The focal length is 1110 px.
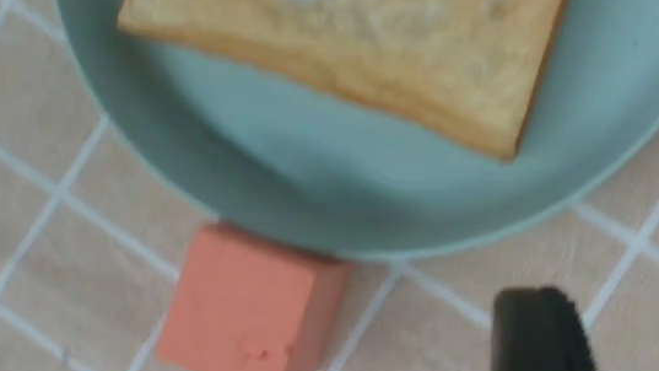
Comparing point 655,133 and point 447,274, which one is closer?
point 655,133

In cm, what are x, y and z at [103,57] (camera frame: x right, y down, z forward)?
(-6.4, -3.6, 31.2)

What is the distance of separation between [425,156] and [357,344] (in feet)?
0.179

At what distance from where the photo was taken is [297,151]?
310mm

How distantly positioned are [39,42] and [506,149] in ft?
0.478

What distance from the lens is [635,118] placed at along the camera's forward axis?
27.7 centimetres

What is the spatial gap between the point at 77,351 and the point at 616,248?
0.156 meters

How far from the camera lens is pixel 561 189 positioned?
0.913 ft

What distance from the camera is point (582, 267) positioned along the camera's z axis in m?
0.293

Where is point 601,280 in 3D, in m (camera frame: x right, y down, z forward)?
(0.071, 0.025, 0.291)

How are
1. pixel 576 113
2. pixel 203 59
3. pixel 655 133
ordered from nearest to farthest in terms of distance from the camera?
pixel 655 133 < pixel 576 113 < pixel 203 59

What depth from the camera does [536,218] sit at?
27.6 cm

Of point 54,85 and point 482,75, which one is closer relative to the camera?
point 482,75

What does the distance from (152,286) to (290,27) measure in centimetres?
8.7

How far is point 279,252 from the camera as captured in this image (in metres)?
0.280

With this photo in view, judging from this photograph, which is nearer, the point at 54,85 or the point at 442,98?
the point at 442,98

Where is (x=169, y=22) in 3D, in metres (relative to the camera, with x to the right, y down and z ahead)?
(-0.044, -0.045, 0.302)

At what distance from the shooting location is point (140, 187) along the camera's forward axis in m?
0.324

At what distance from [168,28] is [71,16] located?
2.9cm

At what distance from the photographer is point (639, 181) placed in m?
0.289

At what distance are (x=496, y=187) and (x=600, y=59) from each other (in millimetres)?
43

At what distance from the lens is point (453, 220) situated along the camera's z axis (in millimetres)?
292

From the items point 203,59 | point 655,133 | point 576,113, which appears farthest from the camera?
point 203,59
